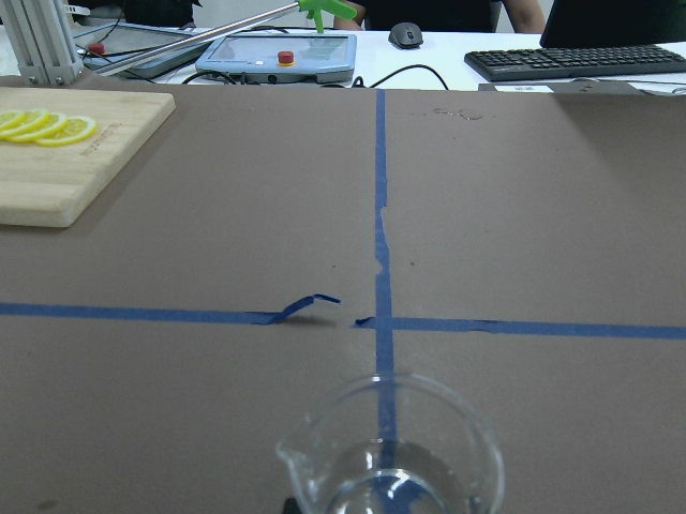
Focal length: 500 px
Please determine how far apart the point at x=110, y=272 and the point at x=521, y=302 are.
Options: 56 inches | 19 inches | 32 inches | 11 inches
=> 11 inches
In terms of distance to the camera, which is greater: the point at x=381, y=290 or the point at x=181, y=16?
Options: the point at x=381, y=290 | the point at x=181, y=16
=> the point at x=181, y=16
What is the direct line distance between the point at x=181, y=16 and the point at x=576, y=398?
Options: 115 inches | 55 inches
=> 55 inches
Who's closer to the camera, the point at x=576, y=398 or the point at x=521, y=302?
Options: the point at x=576, y=398 | the point at x=521, y=302
=> the point at x=576, y=398
